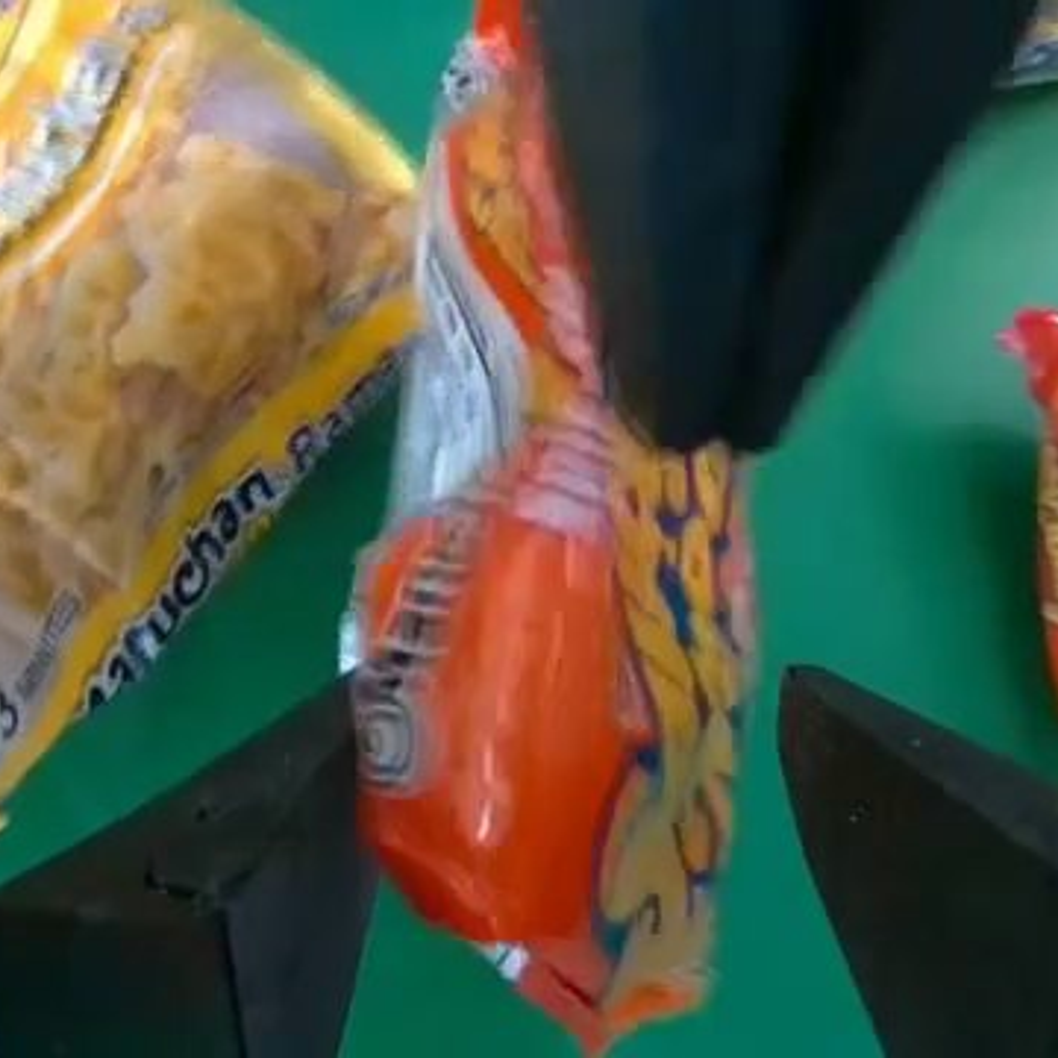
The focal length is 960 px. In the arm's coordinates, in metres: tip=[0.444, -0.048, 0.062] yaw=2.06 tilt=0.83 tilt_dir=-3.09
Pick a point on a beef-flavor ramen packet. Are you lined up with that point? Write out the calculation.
Beef-flavor ramen packet: at (551, 603)
Going straight down, the gripper lands at: (592, 704)
Offset right in the picture ≈ -0.019 m
Offset up in the picture ≈ 0.002 m
Picture right, in the arm's axes = (cos(yaw), sin(yaw)) = (cos(2.06), sin(2.06)) = (-0.470, 0.883)
Picture up, in the arm's axes = (-sin(yaw), cos(yaw)) = (-0.883, -0.470)
Move = offset right · picture right + offset up · picture up = -0.019 · (-0.470, 0.883) + 0.002 · (-0.883, -0.470) = (0.007, -0.018) m
New position = tip + move = (0.444, -0.048) + (0.007, -0.018) = (0.451, -0.066) m
Length of the move = √(0.007² + (-0.018)²) = 0.019 m
Lined up (within 0.02 m)? 0.019 < 0.02, so yes
